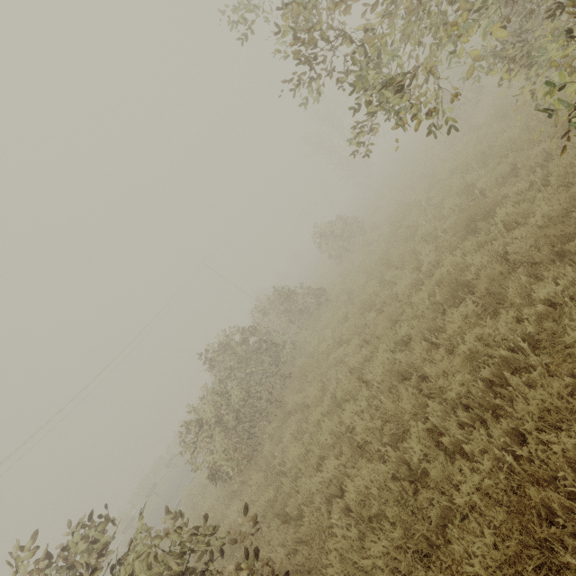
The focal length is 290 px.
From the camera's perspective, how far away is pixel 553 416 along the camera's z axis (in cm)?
284

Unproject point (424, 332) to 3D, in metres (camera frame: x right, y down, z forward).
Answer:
(2.73, 0.89, 5.76)

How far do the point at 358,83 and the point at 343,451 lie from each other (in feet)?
19.2

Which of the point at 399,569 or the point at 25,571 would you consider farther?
the point at 25,571

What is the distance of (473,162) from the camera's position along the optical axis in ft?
29.3

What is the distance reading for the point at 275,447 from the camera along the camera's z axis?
7977 mm

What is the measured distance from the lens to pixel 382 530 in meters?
3.85

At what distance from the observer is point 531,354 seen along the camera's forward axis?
12.0 feet

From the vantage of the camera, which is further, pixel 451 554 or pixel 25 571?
pixel 25 571

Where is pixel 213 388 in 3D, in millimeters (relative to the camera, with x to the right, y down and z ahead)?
(-2836, 3833, 11000)

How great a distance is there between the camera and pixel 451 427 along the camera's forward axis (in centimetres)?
379

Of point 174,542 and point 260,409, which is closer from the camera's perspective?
point 174,542

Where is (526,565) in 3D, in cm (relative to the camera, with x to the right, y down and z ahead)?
(200, 233, 242)

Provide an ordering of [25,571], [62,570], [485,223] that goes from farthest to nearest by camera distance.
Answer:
1. [485,223]
2. [62,570]
3. [25,571]

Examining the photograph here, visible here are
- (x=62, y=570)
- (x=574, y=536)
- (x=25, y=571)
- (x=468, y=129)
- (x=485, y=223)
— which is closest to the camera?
(x=574, y=536)

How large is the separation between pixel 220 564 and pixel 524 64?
1160 cm

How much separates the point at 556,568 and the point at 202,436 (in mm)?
8578

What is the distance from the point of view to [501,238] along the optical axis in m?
5.46

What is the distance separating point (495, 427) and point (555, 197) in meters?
4.10

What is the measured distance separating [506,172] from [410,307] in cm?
405
